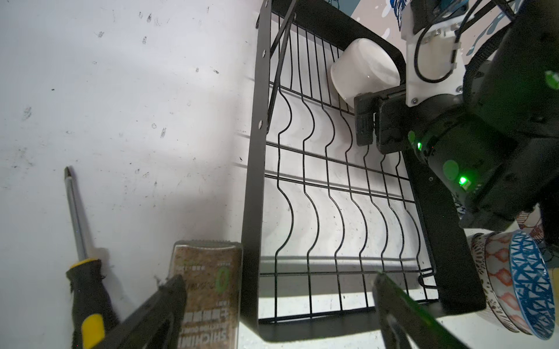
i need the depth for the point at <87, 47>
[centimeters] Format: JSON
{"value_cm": 20.3}
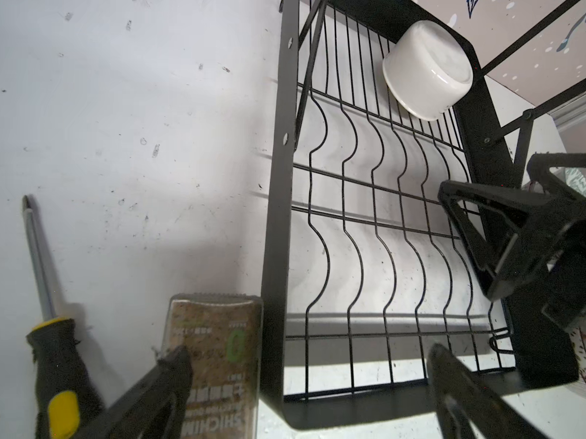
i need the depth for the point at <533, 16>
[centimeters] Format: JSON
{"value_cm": 44.7}
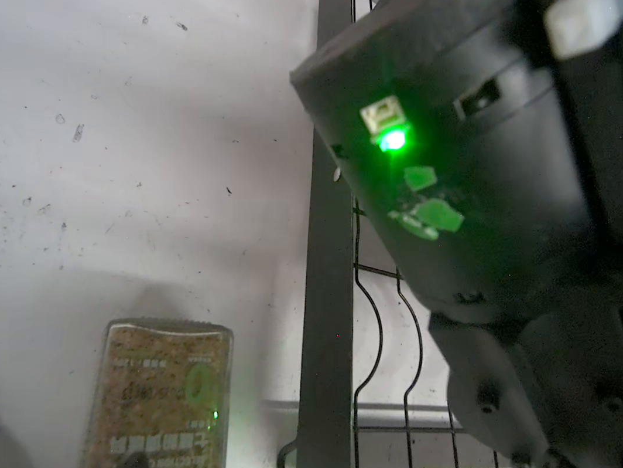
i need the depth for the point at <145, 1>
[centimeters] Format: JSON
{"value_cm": 28.2}
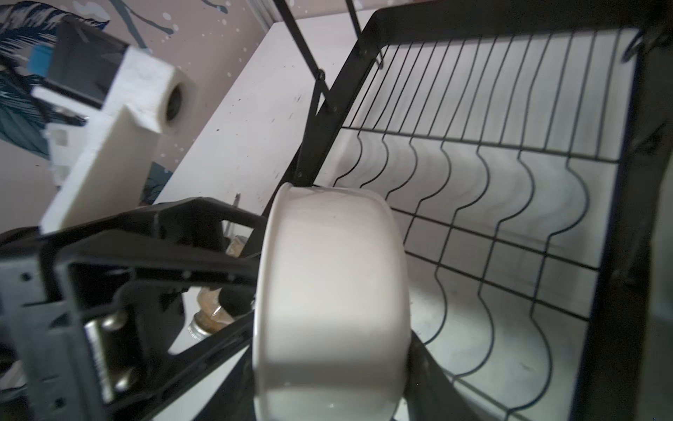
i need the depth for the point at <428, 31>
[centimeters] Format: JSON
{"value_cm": 32.0}
